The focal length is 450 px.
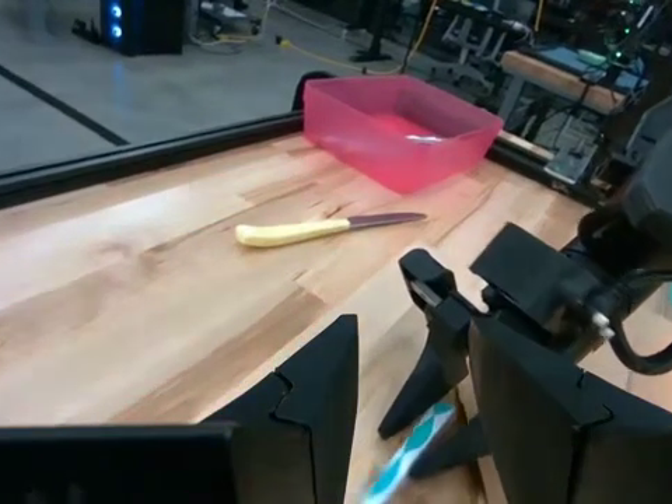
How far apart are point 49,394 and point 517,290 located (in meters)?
0.24

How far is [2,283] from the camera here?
29.3 cm

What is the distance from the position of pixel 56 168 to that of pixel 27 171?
20mm

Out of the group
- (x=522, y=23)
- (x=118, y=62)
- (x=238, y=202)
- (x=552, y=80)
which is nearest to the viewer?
(x=238, y=202)

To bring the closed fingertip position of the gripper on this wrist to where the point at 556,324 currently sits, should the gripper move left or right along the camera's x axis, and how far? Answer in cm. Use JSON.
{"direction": "right", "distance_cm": 8.5}

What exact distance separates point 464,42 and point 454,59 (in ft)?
0.77

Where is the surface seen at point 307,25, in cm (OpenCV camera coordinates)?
(-28.8, -233.5, 472.7)

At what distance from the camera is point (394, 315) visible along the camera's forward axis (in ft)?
1.15

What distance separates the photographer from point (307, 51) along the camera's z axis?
13.331 feet

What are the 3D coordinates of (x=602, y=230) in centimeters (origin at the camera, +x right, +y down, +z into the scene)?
(14.5, -1.2, 23.5)

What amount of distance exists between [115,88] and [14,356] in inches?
103.76

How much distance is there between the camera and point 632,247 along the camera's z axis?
218mm

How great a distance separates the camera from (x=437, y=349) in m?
0.27

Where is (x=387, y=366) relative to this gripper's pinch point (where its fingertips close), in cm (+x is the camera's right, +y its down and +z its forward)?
(1.6, 5.8, 19.9)

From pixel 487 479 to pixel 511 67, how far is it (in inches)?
73.59

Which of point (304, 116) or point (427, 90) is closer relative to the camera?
point (304, 116)

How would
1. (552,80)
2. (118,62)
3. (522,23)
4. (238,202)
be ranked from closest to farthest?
(238,202) < (552,80) < (118,62) < (522,23)

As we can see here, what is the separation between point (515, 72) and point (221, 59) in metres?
2.29

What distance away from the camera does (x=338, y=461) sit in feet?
0.26

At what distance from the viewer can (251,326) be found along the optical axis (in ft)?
1.01

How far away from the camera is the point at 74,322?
28.1 cm

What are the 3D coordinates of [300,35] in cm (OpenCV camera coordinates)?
(-33.5, -207.8, 440.6)

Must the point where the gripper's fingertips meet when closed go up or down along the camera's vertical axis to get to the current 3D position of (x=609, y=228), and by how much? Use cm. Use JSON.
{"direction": "up", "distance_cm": 3.2}

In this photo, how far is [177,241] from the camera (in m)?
0.36

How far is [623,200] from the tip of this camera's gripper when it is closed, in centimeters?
16.6

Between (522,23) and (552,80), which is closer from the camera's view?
(552,80)
